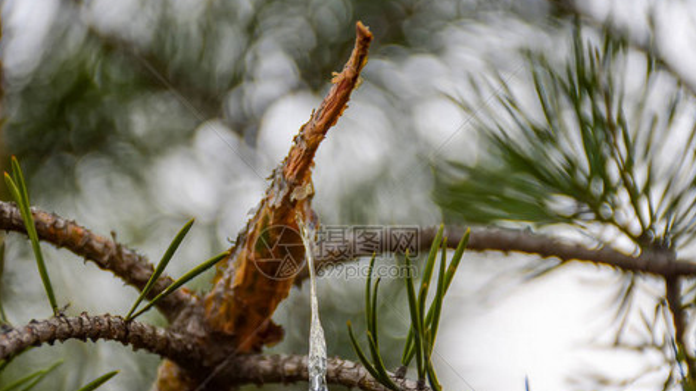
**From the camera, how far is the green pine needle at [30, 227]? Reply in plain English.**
The estimated depth of the green pine needle at [30, 227] from the camera is 25.4cm.

